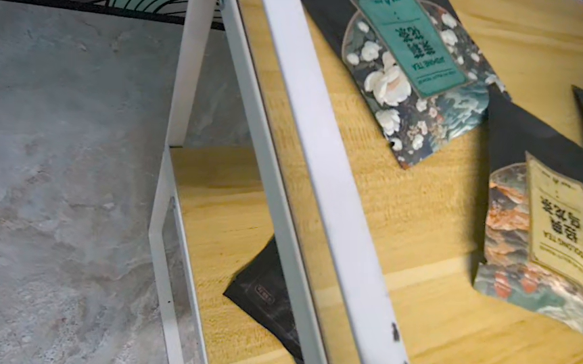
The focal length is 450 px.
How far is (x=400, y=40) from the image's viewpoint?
19.2cm

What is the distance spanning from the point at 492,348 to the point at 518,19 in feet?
0.581

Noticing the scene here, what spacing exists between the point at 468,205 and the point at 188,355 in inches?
13.05

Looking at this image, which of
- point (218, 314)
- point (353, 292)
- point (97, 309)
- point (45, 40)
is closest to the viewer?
point (353, 292)

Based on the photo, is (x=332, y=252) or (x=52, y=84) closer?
(x=332, y=252)

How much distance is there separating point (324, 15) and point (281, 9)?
56 mm

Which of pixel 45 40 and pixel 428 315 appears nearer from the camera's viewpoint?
pixel 428 315

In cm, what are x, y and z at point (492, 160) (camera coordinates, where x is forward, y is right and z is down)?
(18.5, 8.8, -0.9)

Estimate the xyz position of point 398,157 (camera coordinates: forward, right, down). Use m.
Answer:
(0.171, 0.042, -0.009)

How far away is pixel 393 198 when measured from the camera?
16.4cm

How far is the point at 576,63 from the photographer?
24.5 centimetres

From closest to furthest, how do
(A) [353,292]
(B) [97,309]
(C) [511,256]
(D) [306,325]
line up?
(A) [353,292] → (D) [306,325] → (C) [511,256] → (B) [97,309]

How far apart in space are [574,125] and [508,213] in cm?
8.6

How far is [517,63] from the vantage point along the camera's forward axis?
0.223 metres

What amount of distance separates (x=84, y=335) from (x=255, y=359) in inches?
7.65

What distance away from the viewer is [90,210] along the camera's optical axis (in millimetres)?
456

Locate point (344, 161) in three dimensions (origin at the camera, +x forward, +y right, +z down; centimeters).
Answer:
(12.1, 1.5, -0.5)

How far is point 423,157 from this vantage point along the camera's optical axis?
0.175m

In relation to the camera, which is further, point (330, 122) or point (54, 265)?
point (54, 265)

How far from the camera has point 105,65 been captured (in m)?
0.523

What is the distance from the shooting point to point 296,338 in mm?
295

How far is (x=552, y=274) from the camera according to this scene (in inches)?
6.63
